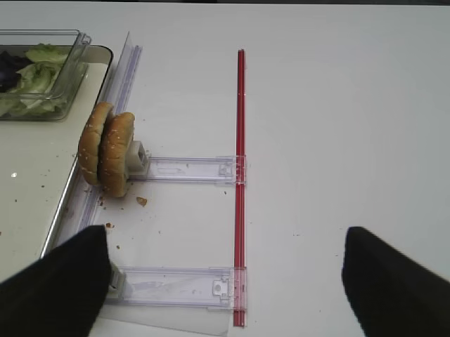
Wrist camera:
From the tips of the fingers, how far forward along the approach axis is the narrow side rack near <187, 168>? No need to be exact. approx. 0.28 meters
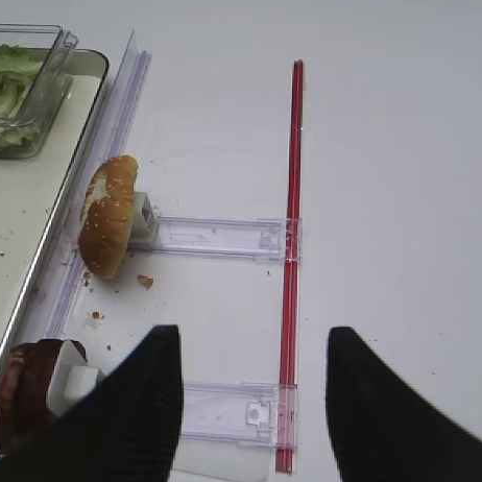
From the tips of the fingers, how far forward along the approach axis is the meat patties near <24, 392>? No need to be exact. approx. 0.13 meters
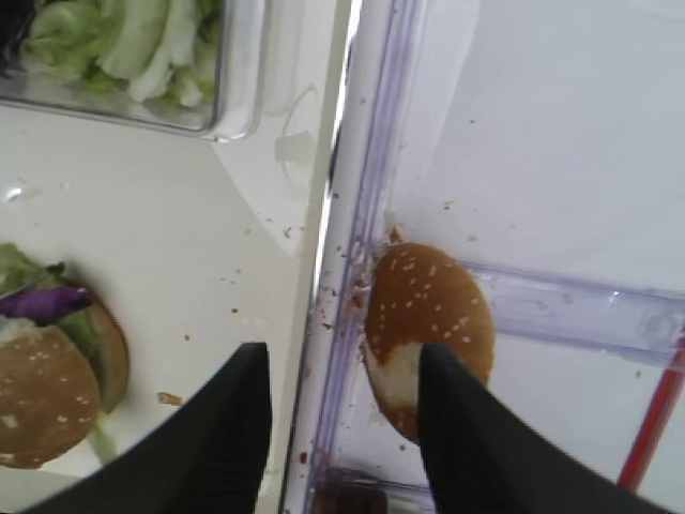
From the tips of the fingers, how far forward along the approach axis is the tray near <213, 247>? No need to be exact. approx. 0.14 meters
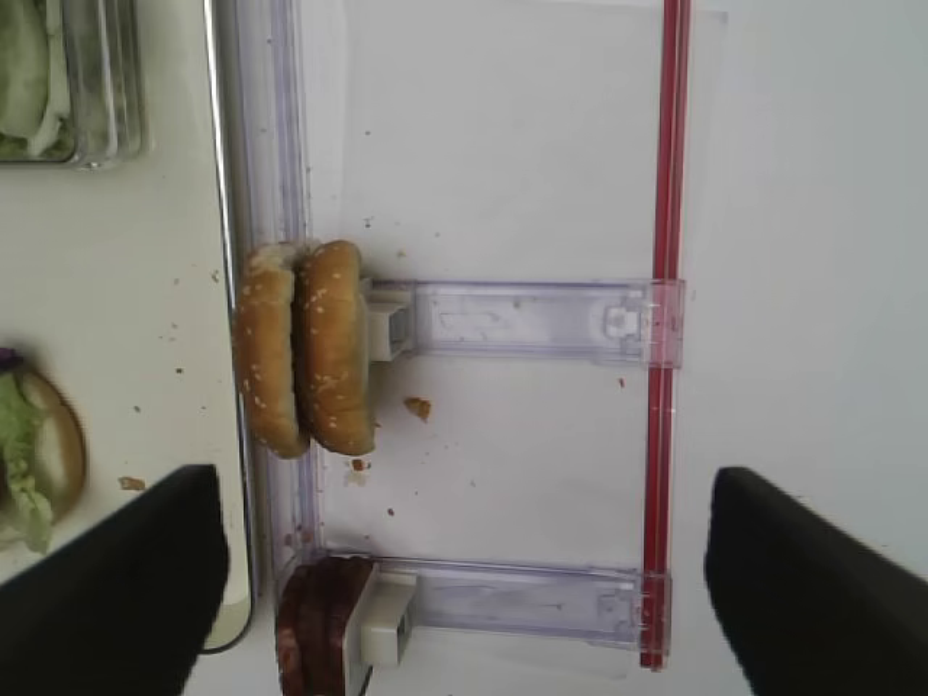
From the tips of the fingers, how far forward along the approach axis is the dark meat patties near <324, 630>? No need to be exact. approx. 0.13 meters
